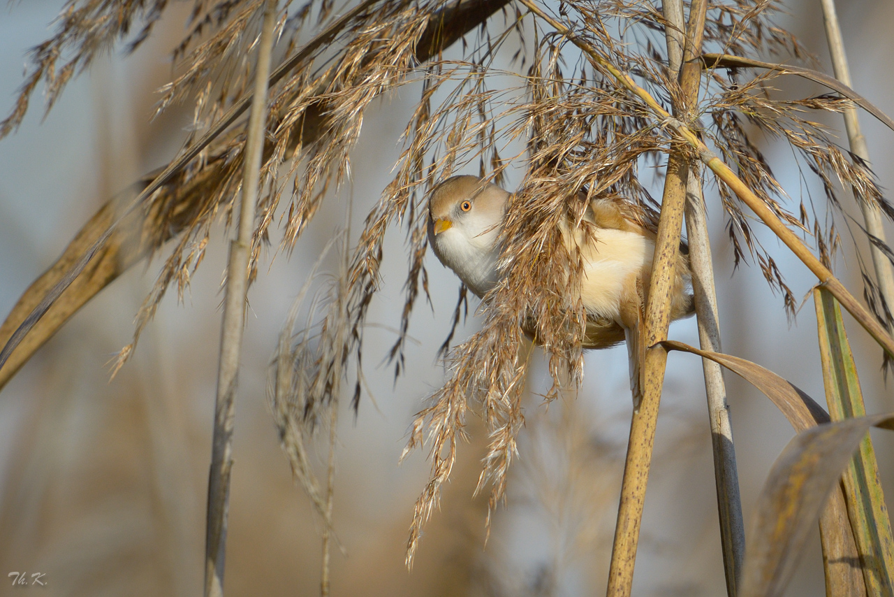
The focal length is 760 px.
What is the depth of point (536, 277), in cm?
20.1
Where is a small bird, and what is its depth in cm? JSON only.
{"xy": [600, 254], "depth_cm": 23.4}
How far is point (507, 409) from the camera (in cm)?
19.3
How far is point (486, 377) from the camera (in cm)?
19.3
